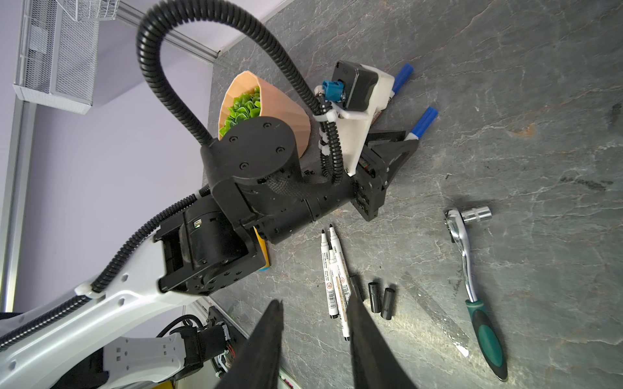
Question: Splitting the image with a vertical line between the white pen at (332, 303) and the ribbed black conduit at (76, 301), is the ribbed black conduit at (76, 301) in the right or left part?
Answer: left

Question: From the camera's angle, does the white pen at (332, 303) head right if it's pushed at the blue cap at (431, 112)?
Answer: yes

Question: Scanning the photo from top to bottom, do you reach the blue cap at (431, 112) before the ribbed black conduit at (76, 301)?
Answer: yes

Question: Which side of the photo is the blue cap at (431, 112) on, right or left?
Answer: right

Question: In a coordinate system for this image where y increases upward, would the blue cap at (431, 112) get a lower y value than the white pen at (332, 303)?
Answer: no

